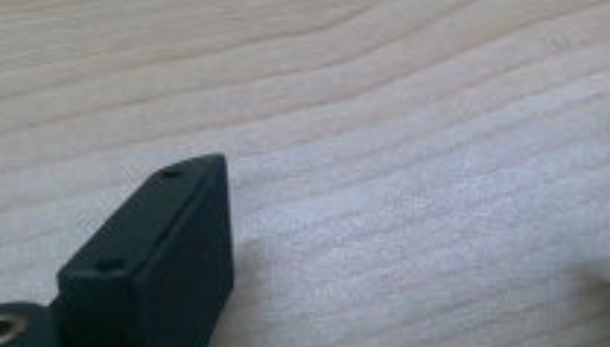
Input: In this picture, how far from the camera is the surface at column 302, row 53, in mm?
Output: 132 mm
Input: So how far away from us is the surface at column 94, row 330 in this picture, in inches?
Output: 2.6 in
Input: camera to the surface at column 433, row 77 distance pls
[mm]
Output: 127 mm
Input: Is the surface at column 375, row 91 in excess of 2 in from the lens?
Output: yes
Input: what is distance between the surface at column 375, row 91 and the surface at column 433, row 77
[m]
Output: 0.013 m
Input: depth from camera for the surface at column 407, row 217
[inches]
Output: 4.5 in
